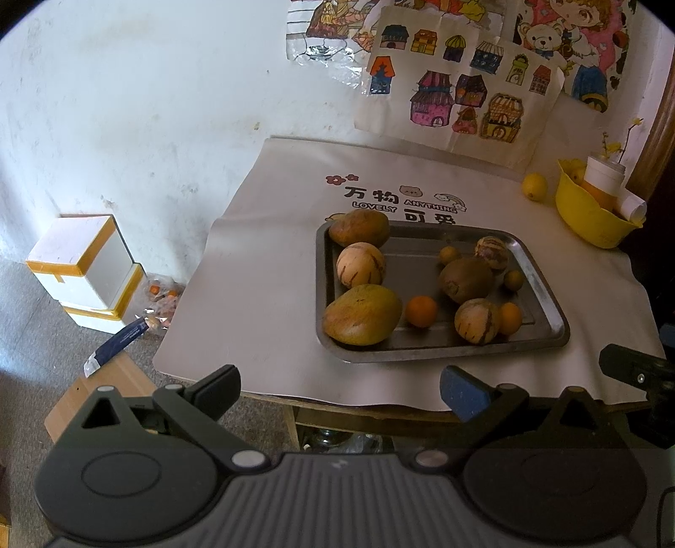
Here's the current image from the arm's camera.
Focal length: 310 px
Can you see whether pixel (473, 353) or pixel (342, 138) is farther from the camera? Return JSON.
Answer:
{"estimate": "pixel (342, 138)"}
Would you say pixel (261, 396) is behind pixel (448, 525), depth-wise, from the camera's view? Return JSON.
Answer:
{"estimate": true}
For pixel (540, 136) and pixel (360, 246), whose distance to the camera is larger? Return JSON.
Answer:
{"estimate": "pixel (540, 136)"}
